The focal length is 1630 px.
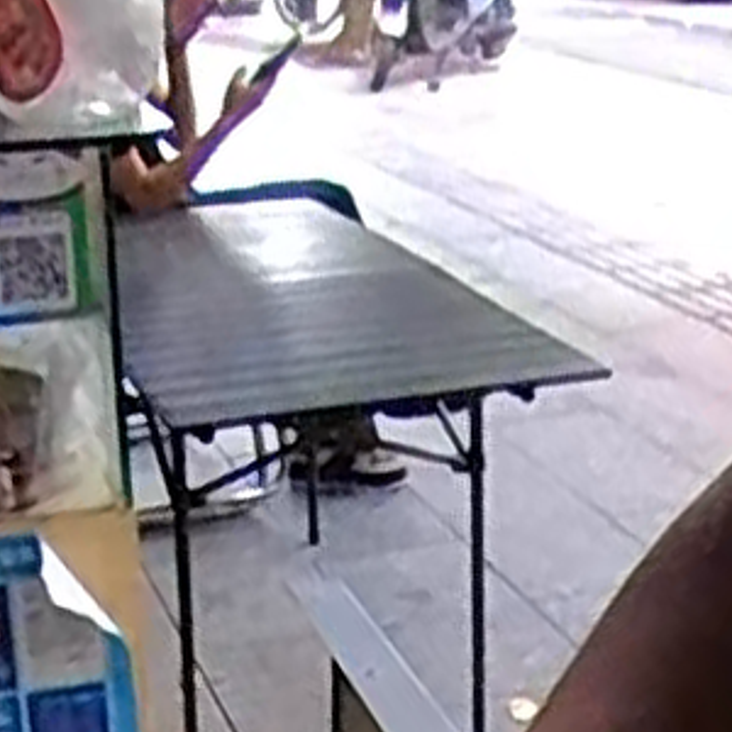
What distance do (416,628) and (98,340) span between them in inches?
53.69

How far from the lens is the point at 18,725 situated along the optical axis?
4.751 ft

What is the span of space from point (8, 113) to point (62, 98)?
5.6cm

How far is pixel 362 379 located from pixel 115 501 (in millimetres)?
620

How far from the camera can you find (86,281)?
4.623ft

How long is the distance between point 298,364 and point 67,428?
0.60 m

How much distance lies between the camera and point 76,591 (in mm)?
1414

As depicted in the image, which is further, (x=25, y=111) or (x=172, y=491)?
(x=172, y=491)

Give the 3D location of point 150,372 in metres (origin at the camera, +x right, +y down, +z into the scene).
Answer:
(-0.253, 0.007, 1.910)

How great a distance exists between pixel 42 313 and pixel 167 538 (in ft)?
2.08

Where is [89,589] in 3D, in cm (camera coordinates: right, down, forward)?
(-24.7, 19.8, 143.5)

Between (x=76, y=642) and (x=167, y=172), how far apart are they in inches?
59.90

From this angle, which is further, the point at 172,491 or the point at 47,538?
the point at 172,491

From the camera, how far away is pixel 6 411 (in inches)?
55.96

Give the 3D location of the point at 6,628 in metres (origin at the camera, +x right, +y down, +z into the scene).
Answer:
(-0.317, 0.230, 1.411)

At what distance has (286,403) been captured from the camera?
1.97 metres

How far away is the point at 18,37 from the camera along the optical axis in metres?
1.32

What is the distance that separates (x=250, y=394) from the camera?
6.390 ft

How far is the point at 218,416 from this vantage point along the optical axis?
189.4 centimetres

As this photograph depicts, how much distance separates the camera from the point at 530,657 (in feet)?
8.44
